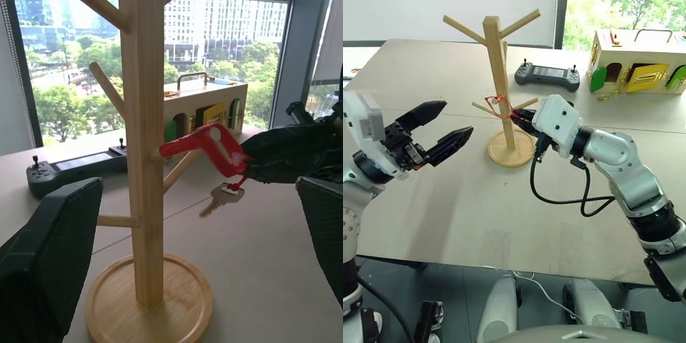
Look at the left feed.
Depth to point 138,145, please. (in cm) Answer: Roughly 20.7 cm from the viewpoint.
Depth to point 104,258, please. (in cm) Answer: Roughly 33.0 cm from the viewpoint.
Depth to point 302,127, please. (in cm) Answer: Roughly 20.1 cm from the viewpoint.
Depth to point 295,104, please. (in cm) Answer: Roughly 24.3 cm from the viewpoint.
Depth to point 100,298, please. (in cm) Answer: Roughly 27.7 cm from the viewpoint.
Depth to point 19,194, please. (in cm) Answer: Roughly 46.7 cm from the viewpoint.
